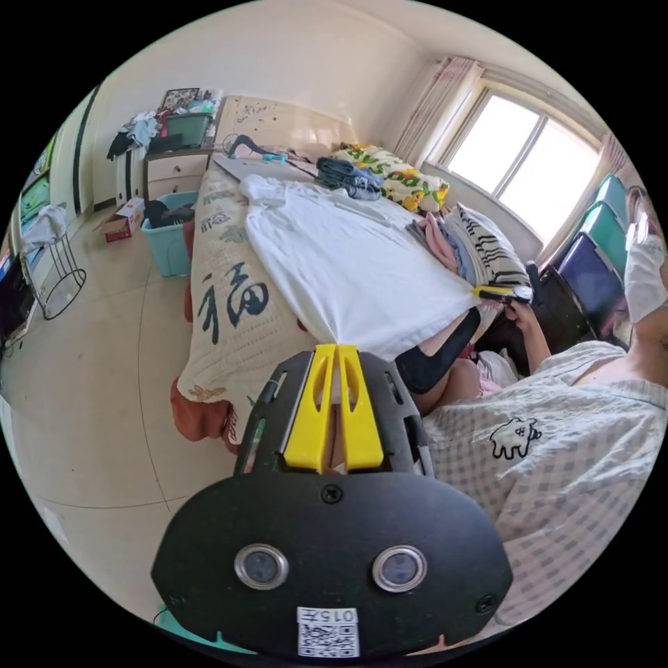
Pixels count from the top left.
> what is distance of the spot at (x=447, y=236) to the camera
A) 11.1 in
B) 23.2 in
B
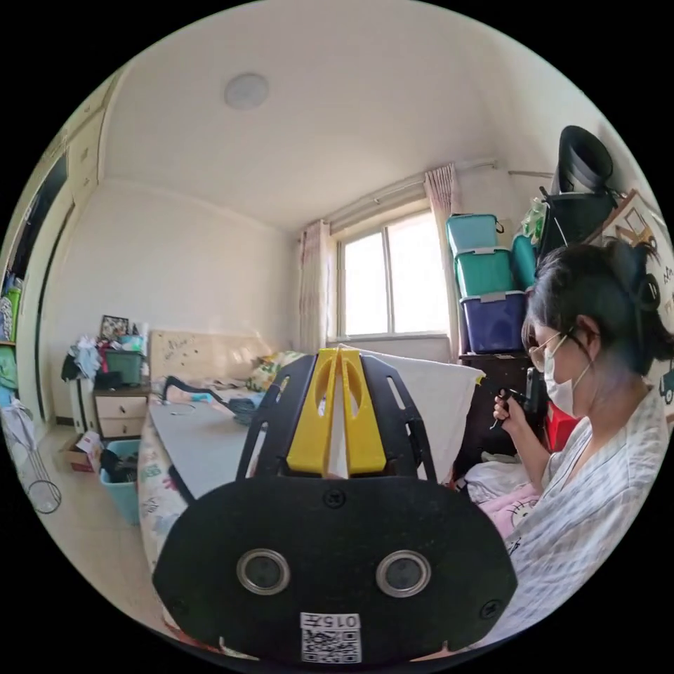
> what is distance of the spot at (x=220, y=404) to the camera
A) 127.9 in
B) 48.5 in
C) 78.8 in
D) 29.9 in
B
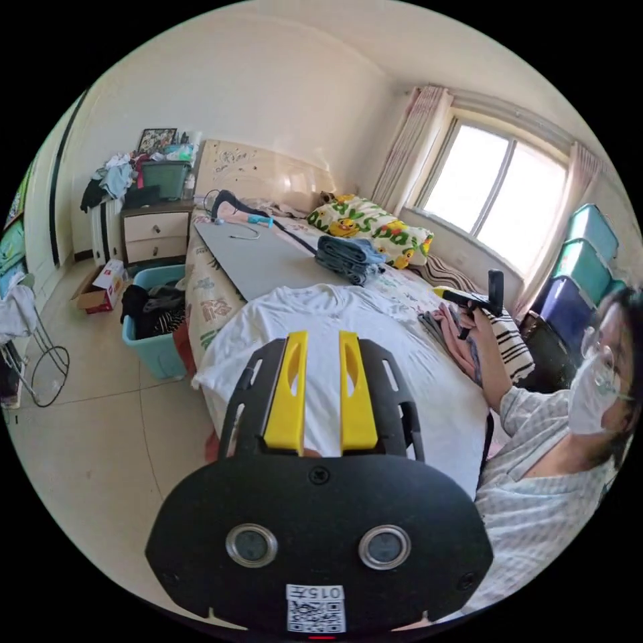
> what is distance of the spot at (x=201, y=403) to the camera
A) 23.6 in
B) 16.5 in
A
